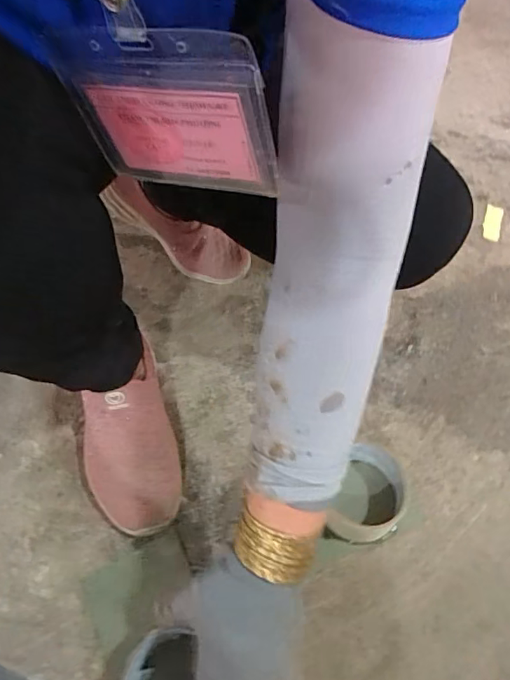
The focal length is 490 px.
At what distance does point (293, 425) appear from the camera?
29.2 cm

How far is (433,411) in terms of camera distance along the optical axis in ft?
1.794

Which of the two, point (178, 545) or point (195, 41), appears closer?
point (195, 41)

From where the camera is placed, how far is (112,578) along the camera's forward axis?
1.496 feet

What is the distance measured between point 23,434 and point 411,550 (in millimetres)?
428

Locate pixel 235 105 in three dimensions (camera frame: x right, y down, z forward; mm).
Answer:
(-8, -98, 203)

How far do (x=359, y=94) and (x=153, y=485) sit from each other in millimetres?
378

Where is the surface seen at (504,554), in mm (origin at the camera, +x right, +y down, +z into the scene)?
(238, 204, 462)

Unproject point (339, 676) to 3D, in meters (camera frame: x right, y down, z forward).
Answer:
(0.071, 0.284, 0.409)

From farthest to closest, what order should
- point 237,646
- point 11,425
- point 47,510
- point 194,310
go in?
point 194,310 > point 11,425 > point 47,510 > point 237,646

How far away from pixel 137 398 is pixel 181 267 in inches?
10.07

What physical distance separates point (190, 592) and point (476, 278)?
54.4 cm

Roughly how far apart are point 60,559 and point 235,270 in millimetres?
399

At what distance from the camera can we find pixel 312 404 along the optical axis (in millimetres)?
287

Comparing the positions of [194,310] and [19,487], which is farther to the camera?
[194,310]

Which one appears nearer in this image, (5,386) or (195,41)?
(195,41)

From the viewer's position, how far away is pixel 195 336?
624mm

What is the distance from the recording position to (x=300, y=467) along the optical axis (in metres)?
0.295

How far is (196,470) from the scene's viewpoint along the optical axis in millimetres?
516

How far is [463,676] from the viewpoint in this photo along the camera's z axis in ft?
1.338

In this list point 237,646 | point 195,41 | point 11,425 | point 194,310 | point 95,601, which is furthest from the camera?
point 194,310

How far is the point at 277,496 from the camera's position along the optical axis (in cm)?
30.0

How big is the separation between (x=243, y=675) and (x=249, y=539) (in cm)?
9.2
